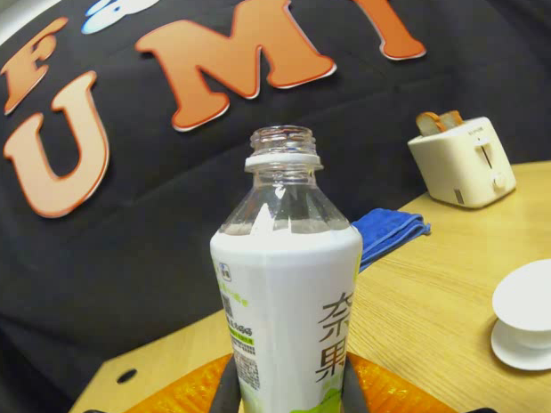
<question>Of pixel [204, 328] and pixel [353, 213], which sits deeper in the scene? Answer in a sentence.</question>
<answer>Comparing pixel [204, 328] with pixel [353, 213], the object at greater depth is pixel [353, 213].</answer>
<question>Depth reading at pixel [410, 76]? Answer in a sentence.</question>
<answer>From the lens, pixel [410, 76] is about 55.3 cm away.</answer>
<question>Check which of pixel [194, 346] and pixel [485, 85] is farther from the camera. Answer in a sentence.</question>
<answer>Ranking pixel [194, 346] and pixel [485, 85] by depth, the farther comes out as pixel [485, 85].</answer>
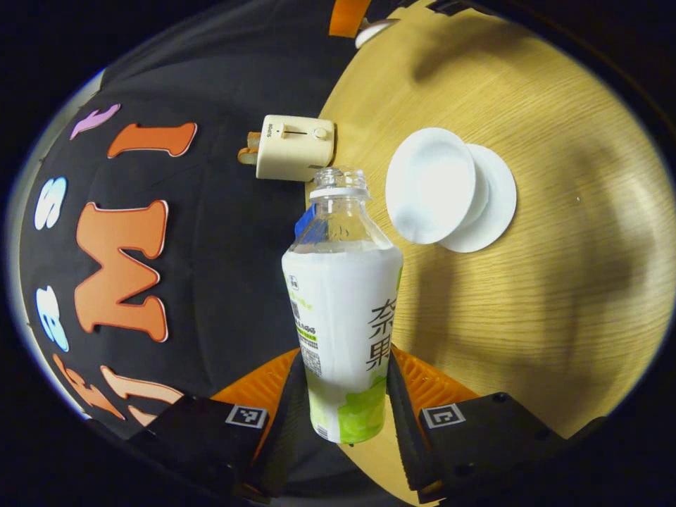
<question>Of the toaster at [293, 146] and pixel [204, 308], which sits deeper in the scene? Answer in a sentence.</question>
<answer>Comparing the toaster at [293, 146] with pixel [204, 308], the object at greater depth is pixel [204, 308].</answer>
<question>Depth reading at pixel [310, 365]? Answer in a sentence.</question>
<answer>From the lens, pixel [310, 365] is about 10.7 cm away.</answer>
